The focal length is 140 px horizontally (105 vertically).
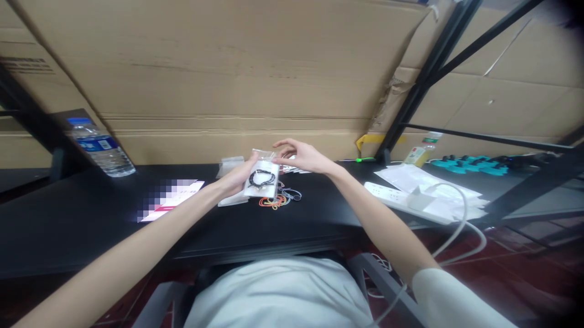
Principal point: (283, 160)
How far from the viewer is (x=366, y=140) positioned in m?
0.592

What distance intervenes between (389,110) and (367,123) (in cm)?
8.6

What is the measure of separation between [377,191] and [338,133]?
32.3 centimetres

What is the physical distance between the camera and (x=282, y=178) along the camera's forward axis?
0.481 m

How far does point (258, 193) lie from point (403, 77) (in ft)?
2.140

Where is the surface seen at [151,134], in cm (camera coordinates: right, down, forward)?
(-46.5, -12.3, 49.3)

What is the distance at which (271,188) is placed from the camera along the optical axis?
1.034ft

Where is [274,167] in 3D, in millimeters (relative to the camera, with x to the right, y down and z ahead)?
(-23, 20, 325)

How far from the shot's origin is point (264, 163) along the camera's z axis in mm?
326

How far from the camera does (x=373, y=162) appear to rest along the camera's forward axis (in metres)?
0.641

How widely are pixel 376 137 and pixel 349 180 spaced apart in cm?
45.7

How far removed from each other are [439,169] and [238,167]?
2.878 feet

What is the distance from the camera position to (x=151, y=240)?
8.17 inches

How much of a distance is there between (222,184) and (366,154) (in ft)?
2.039

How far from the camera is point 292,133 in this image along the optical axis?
1.771 feet

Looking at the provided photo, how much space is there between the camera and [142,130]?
48.9 cm

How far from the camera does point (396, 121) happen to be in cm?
54.7

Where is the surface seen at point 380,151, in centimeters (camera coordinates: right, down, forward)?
(43.1, -5.2, 62.8)
